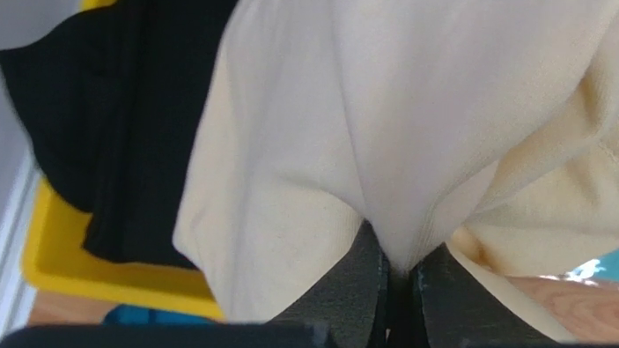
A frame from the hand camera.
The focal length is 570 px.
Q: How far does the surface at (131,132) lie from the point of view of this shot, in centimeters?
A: The camera is 41.5 centimeters from the surface at (131,132).
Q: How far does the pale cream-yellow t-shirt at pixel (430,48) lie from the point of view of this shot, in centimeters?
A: The camera is 11.7 centimeters from the pale cream-yellow t-shirt at pixel (430,48).
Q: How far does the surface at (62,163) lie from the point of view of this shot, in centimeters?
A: The camera is 43.4 centimeters from the surface at (62,163).
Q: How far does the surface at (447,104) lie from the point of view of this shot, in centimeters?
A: The camera is 10.9 centimeters from the surface at (447,104).
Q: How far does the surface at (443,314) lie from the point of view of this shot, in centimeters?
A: The camera is 8.0 centimeters from the surface at (443,314).
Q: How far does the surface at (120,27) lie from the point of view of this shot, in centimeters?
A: The camera is 41.2 centimeters from the surface at (120,27).
